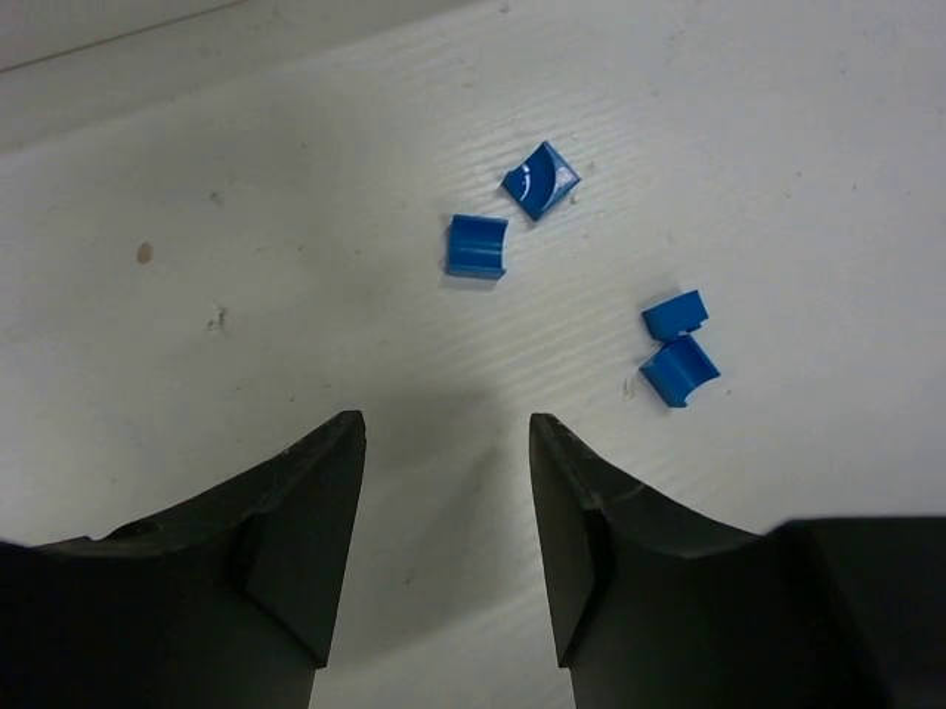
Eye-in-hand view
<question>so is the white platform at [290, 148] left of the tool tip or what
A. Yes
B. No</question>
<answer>A</answer>
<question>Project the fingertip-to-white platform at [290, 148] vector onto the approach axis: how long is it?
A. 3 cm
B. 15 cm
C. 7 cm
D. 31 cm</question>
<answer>C</answer>
